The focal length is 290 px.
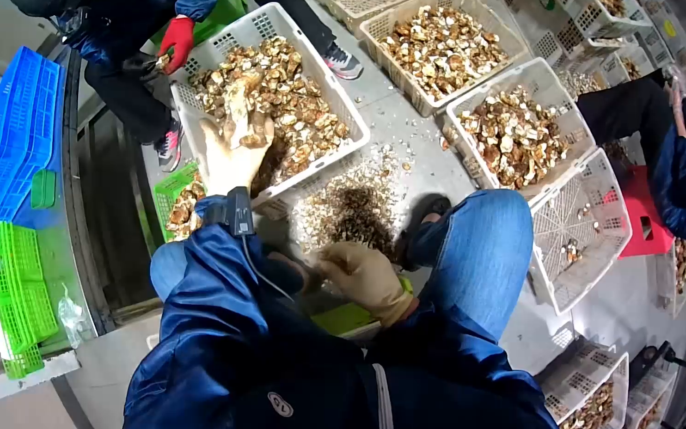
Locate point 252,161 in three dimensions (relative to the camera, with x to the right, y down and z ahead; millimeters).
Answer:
(-145, -86, 440)

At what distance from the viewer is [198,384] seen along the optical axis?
0.180 m

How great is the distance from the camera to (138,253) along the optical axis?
0.898 meters

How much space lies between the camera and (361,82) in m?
0.860

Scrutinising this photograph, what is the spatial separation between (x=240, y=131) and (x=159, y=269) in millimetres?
268

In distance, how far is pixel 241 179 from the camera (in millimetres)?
418

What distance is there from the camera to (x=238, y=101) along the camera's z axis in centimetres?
38.8

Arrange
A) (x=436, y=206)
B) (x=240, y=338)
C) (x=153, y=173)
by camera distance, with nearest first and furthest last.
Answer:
(x=240, y=338) → (x=436, y=206) → (x=153, y=173)

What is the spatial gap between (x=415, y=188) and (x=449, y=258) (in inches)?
18.47

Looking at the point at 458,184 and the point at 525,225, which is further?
the point at 458,184

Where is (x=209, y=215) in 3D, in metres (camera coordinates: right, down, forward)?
(-0.196, 0.001, 0.388)

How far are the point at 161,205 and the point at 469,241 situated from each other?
2.992 feet

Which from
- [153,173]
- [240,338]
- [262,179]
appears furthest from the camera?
[153,173]

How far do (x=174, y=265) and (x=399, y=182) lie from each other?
649 mm

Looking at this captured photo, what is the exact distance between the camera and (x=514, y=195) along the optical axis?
0.349m

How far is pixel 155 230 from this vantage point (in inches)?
31.46

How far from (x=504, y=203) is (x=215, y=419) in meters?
0.404

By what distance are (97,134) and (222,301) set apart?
1072 millimetres

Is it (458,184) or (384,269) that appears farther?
(458,184)

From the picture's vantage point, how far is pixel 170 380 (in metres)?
0.180

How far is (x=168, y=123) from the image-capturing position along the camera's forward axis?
801 millimetres

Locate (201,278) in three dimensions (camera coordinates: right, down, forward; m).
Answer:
(-0.181, 0.082, 0.328)

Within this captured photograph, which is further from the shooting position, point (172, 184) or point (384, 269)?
point (172, 184)
